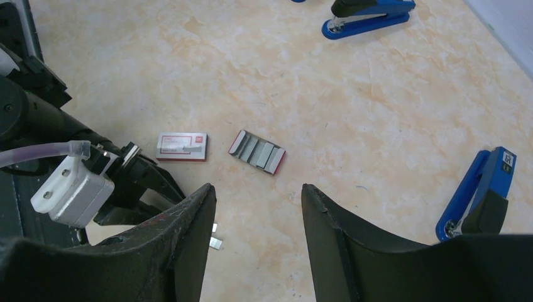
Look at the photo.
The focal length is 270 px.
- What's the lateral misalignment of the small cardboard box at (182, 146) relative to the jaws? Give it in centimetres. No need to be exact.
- 11 centimetres to the left.
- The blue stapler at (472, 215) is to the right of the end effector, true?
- Yes.
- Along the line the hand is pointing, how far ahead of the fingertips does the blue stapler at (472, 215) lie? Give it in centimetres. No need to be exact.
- 7 centimetres.
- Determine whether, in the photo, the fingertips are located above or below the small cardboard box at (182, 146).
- Below.
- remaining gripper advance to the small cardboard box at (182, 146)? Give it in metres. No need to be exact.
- 0.17 metres.
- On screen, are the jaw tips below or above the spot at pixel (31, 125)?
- Below.
